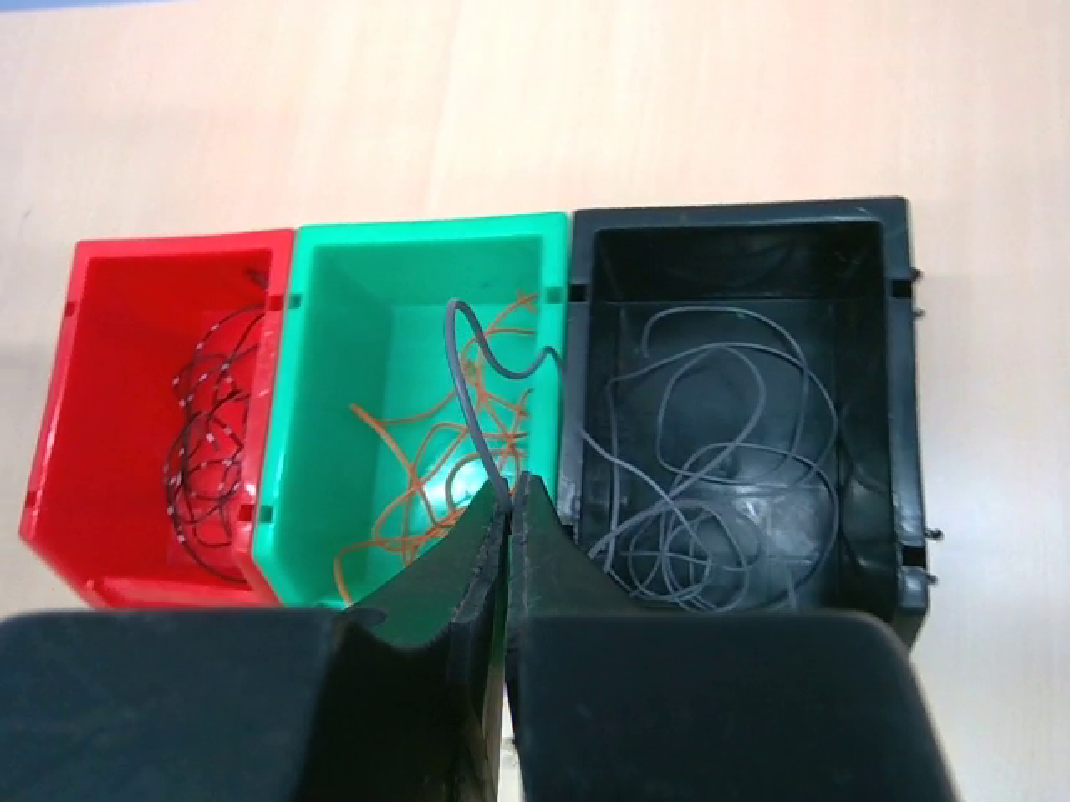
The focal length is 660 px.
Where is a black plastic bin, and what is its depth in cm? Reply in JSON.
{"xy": [808, 518], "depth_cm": 28.2}
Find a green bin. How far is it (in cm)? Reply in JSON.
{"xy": [373, 284], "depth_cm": 31.3}
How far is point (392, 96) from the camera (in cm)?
37.9
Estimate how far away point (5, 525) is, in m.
0.38
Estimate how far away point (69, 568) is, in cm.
29.8
